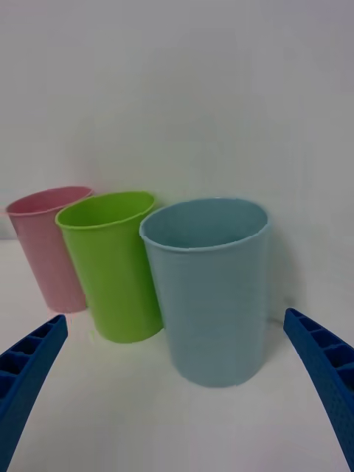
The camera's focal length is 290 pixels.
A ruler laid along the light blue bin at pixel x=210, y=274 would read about 10.4 inches.
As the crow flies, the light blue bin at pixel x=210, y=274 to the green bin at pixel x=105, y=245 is 6.6 inches.
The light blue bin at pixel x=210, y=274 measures 5.6 inches across.
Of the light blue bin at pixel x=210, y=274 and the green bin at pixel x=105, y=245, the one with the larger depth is the green bin.
